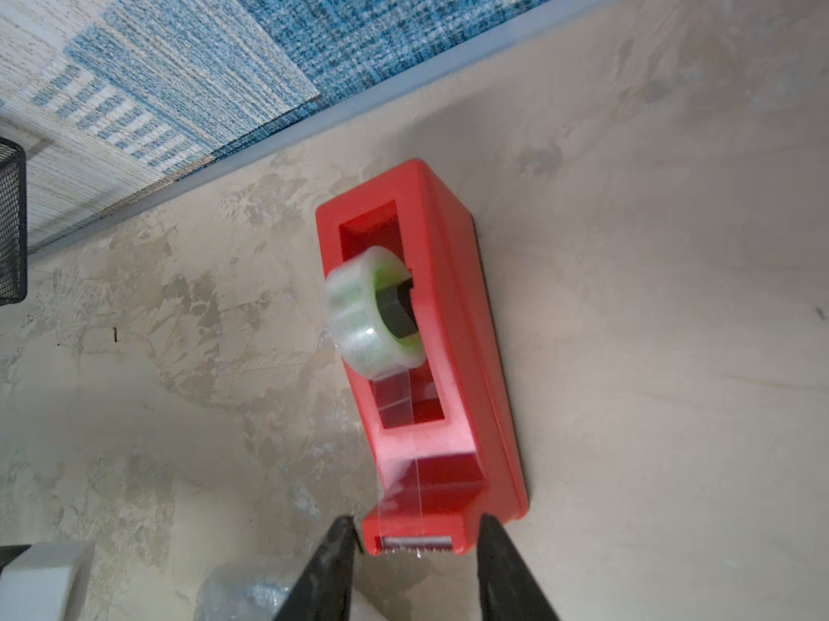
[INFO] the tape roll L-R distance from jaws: 1.7 cm to the left
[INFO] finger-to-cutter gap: 4.9 cm
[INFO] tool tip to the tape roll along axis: 6.8 cm
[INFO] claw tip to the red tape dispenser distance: 6.8 cm
